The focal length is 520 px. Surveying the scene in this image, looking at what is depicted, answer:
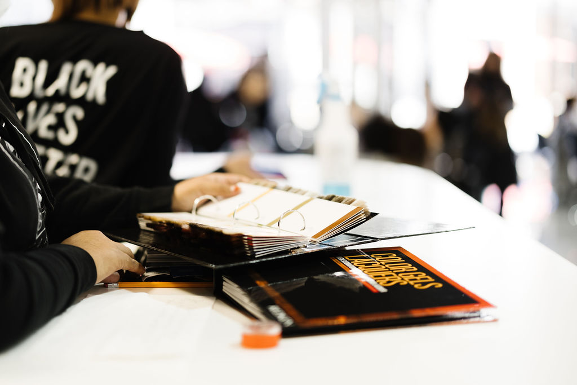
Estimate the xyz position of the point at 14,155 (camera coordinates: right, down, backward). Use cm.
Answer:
(-33, -4, -62)

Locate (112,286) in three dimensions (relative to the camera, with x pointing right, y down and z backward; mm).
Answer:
(-209, 112, -621)

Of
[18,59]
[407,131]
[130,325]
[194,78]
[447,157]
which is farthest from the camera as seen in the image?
[194,78]

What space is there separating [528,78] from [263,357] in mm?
7478

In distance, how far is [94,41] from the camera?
112cm

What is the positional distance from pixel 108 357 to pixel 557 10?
784 cm

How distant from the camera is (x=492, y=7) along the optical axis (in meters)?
6.86

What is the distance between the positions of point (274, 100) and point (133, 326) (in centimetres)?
722

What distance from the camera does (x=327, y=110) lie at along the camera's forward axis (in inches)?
48.3

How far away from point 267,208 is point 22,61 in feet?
2.19

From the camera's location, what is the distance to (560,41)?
700cm

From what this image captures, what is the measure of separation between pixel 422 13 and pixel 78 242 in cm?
748

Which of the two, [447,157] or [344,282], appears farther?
[447,157]

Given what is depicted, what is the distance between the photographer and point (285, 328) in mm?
465

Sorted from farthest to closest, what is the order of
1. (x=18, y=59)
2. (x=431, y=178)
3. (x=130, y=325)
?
(x=431, y=178)
(x=18, y=59)
(x=130, y=325)

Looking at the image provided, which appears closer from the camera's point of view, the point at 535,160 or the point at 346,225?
the point at 346,225

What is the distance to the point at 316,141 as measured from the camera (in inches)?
53.7

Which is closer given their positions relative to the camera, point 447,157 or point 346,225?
point 346,225

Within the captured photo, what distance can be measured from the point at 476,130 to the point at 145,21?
3133mm

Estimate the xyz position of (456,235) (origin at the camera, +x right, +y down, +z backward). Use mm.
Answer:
(301, 77, -937)

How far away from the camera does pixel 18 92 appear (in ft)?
3.50

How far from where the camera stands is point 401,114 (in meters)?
7.80

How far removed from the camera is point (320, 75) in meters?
1.34
